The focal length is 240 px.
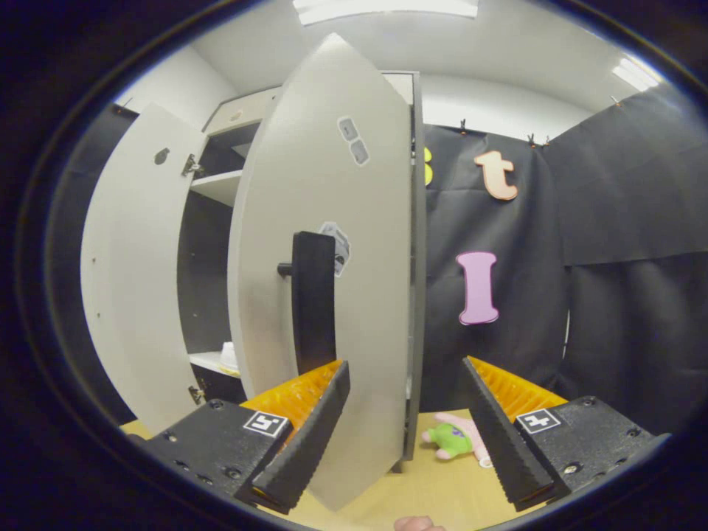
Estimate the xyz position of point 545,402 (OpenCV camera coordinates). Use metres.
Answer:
(0.082, 0.072, 0.062)

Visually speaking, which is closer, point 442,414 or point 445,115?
point 442,414

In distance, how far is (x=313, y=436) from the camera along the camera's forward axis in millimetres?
76

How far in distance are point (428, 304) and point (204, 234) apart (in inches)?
31.09

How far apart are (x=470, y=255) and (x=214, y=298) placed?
0.885m

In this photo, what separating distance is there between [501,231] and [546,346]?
0.612m

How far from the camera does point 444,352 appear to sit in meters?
0.807

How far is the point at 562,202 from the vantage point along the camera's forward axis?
0.719m

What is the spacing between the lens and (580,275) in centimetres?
62.5

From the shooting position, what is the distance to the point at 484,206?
2.781 ft

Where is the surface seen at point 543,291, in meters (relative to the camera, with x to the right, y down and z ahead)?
(0.780, 0.122, 0.741)

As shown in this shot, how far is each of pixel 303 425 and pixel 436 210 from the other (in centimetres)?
95.1

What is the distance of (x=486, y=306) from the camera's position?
78.6 cm

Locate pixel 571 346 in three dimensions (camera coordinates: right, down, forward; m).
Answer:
(0.900, 0.397, 0.621)

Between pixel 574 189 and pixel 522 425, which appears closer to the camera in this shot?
pixel 522 425

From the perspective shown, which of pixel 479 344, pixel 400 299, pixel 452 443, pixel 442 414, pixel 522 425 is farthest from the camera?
pixel 479 344

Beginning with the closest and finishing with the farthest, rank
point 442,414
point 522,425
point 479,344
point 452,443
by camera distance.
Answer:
point 522,425 → point 452,443 → point 442,414 → point 479,344

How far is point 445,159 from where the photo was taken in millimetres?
913

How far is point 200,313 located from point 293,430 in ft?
1.781

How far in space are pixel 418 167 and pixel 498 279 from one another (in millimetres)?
703

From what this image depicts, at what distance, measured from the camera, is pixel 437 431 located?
0.475 meters

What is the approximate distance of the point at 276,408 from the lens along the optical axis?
0.089 metres
